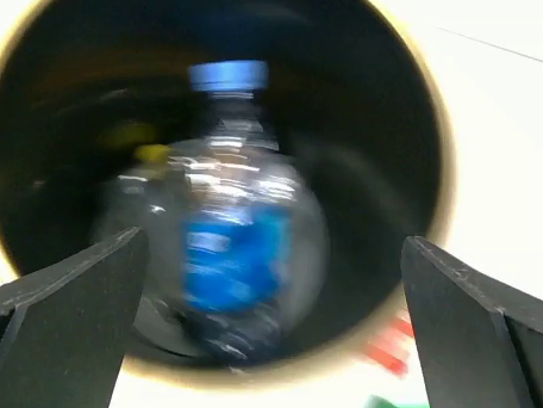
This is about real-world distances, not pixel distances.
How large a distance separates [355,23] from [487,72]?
402mm

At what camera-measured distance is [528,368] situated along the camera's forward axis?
69 mm

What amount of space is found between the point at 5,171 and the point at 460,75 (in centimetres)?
52.4

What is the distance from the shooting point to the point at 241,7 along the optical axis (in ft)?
0.930

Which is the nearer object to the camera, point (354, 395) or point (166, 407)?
point (166, 407)

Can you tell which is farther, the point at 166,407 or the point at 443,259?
the point at 166,407

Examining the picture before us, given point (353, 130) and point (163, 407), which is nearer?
point (353, 130)

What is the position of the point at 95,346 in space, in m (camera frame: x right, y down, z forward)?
(-0.042, 0.034, 0.116)

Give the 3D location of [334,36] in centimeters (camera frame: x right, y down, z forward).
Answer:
(3.8, -10.0, 27.6)

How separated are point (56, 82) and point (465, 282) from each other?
0.770 feet

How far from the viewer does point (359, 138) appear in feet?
1.012

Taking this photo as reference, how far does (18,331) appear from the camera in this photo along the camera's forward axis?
3.32 inches

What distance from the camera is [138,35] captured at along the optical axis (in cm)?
27.8

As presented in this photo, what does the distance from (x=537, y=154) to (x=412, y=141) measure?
394mm

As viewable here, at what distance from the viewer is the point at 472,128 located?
1.809ft

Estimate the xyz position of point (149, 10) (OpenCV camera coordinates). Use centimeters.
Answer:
(-7.0, -11.1, 26.8)

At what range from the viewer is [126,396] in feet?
1.328

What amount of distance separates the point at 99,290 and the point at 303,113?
0.248 meters

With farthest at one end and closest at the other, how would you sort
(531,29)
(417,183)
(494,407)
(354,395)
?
(531,29) → (354,395) → (417,183) → (494,407)

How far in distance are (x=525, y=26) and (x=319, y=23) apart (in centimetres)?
41.4

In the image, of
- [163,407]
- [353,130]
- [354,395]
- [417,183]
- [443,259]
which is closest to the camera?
[443,259]

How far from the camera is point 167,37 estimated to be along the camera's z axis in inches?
11.47

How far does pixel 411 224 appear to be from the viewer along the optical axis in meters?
0.256
